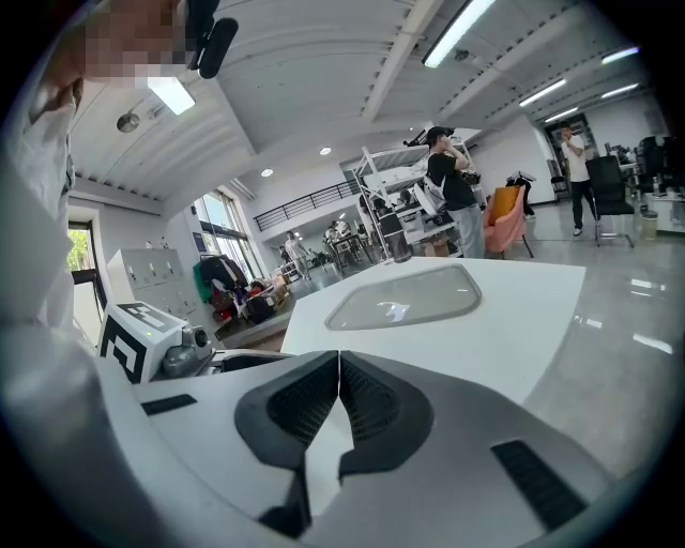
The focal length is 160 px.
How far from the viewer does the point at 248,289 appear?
3607 mm

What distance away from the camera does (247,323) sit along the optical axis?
261.2 cm

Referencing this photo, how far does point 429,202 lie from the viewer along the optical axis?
4.746 ft

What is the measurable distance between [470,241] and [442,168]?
29.65 inches

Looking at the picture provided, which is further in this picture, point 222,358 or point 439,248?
point 439,248

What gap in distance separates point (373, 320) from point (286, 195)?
229.00 inches

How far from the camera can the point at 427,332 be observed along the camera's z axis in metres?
0.246

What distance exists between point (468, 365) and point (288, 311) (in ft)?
8.727

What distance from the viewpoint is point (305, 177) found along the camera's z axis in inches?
198.99

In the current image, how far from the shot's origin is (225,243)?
14.609 ft

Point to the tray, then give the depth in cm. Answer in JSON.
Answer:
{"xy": [407, 298], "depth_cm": 38.2}

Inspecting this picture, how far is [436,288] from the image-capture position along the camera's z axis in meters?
0.360

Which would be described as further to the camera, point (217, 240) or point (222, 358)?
point (217, 240)

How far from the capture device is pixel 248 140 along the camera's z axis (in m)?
1.637

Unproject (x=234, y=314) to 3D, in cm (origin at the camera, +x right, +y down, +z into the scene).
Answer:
(-195.0, 77.3, 259.4)

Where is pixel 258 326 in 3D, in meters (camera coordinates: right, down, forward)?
(-1.349, 0.892, 2.376)

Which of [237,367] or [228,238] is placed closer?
[237,367]

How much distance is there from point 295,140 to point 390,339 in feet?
9.600
